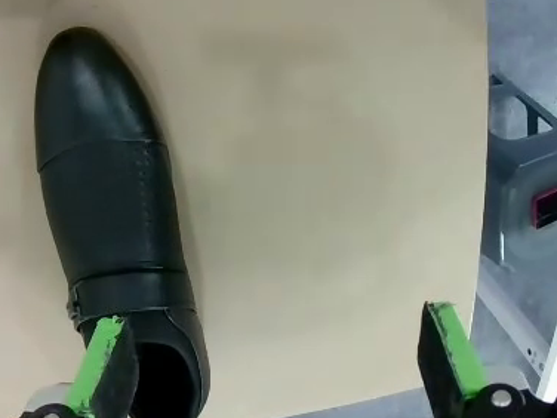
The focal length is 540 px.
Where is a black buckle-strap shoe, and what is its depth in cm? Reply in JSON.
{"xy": [104, 163], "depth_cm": 30.0}
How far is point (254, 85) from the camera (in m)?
0.342
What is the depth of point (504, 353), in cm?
163.6
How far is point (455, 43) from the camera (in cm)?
34.2
